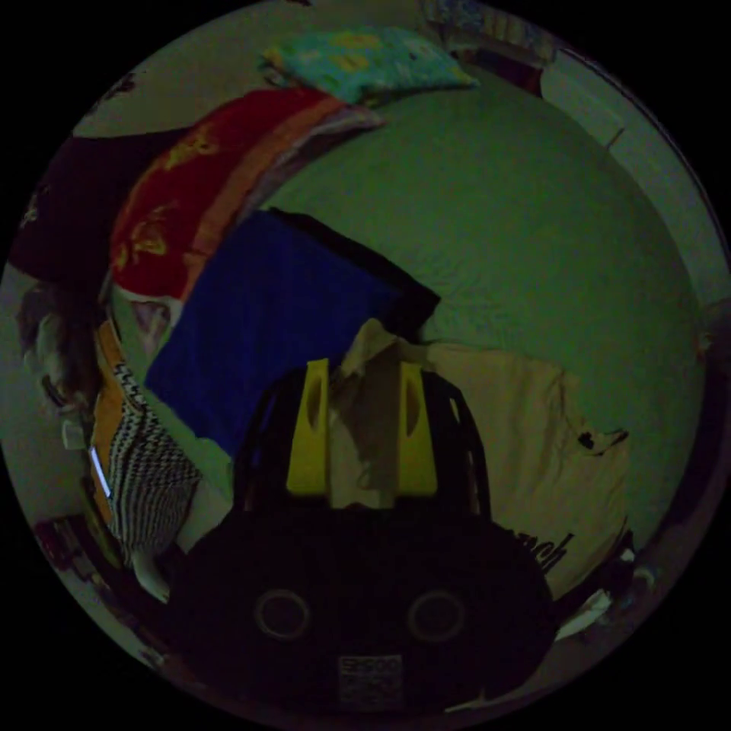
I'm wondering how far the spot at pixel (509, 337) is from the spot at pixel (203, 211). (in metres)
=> 0.465 metres
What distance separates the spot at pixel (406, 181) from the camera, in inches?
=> 8.9 inches
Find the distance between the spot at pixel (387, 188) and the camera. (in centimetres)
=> 23.0 centimetres
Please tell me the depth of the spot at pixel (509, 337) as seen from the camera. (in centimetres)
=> 19.8 centimetres
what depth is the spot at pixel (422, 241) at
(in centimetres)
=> 21.9 centimetres
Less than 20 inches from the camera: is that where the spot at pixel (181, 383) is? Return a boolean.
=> true
